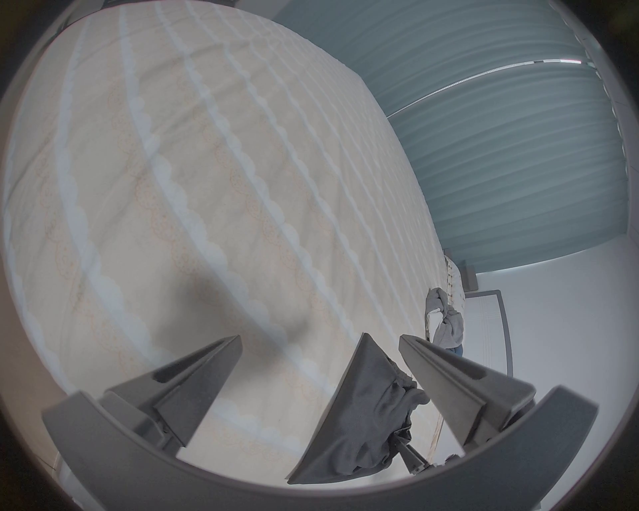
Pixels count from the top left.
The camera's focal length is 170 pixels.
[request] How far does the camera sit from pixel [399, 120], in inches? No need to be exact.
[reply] 42
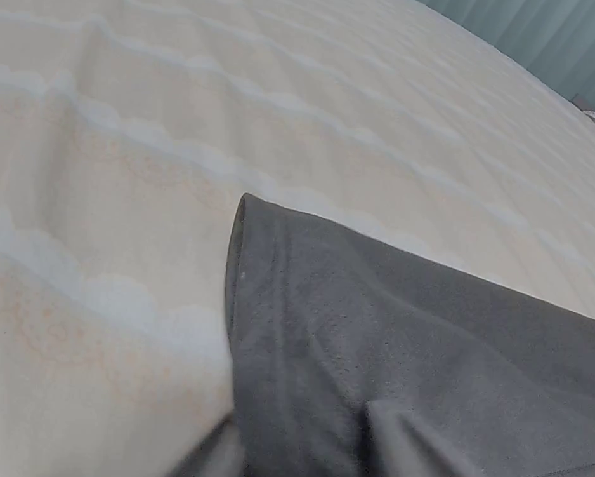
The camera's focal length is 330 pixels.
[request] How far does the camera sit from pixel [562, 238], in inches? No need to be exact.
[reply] 9
